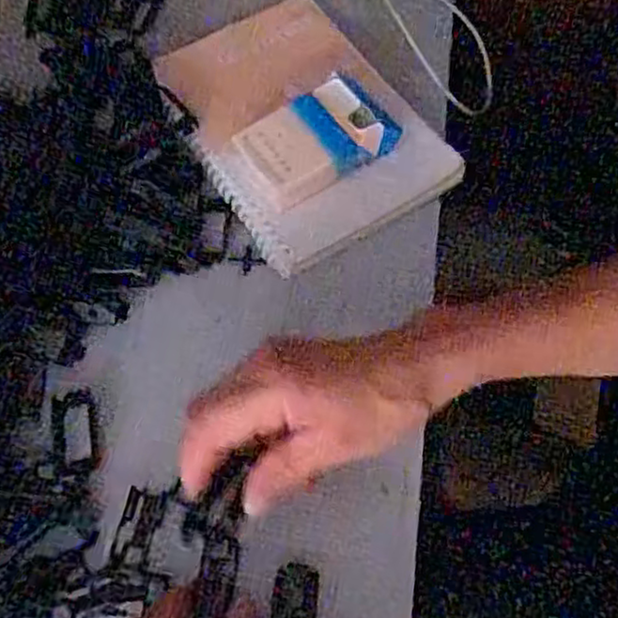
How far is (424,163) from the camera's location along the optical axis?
0.454 metres

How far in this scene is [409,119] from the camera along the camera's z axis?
46.7 cm

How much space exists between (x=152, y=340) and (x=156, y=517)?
0.336ft

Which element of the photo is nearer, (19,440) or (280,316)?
(19,440)

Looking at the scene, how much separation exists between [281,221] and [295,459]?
167mm

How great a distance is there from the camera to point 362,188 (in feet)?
1.457

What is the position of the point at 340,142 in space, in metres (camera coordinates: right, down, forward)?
(0.020, -0.109, 0.446)

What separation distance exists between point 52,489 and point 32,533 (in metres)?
0.024

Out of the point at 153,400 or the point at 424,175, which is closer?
the point at 153,400

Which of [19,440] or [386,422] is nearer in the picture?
[386,422]

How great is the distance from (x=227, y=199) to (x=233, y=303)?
0.073 meters

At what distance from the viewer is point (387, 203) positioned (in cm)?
44.6

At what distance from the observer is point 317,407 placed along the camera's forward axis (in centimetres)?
31.3

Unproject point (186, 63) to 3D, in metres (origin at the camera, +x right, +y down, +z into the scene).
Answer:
(-0.090, -0.181, 0.504)

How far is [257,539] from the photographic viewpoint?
36.4cm

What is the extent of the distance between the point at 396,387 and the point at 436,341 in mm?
36

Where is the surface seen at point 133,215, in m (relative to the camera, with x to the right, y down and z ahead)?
(-0.113, -0.061, 0.448)

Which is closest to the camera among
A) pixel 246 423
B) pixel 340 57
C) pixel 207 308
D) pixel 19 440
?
pixel 246 423

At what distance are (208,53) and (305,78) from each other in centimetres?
7.5

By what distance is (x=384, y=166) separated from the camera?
450 mm

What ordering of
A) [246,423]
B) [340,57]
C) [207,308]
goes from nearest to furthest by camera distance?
[246,423], [207,308], [340,57]

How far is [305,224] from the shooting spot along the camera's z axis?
0.439 meters

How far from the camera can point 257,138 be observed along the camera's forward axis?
17.47 inches
